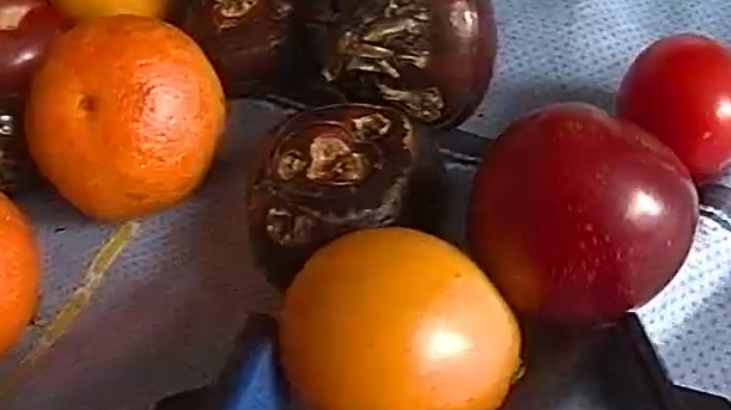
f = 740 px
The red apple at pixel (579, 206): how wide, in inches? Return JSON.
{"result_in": 1.5}

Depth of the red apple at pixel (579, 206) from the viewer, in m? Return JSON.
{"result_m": 0.113}

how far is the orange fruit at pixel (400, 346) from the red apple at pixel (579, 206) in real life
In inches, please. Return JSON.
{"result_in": 1.4}

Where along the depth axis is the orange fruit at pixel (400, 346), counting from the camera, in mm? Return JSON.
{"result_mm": 105}

